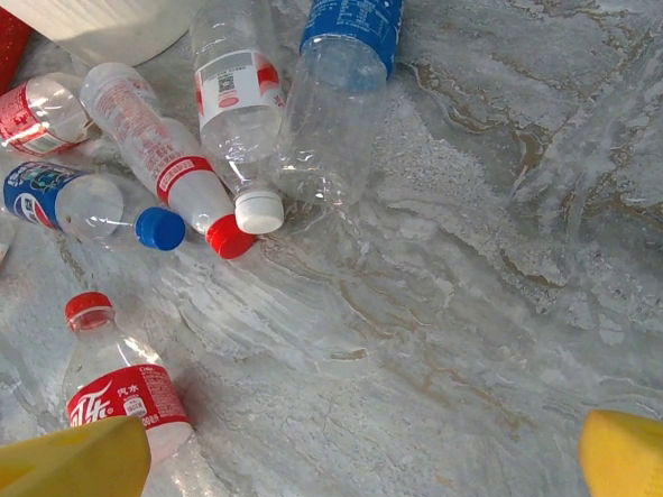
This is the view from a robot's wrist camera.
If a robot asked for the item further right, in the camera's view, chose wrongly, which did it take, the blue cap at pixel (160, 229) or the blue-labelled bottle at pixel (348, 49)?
the blue cap
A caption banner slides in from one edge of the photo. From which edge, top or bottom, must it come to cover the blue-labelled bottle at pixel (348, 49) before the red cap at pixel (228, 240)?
top
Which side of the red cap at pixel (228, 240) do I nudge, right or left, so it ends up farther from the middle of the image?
right
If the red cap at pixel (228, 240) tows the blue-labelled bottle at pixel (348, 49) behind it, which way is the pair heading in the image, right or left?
left
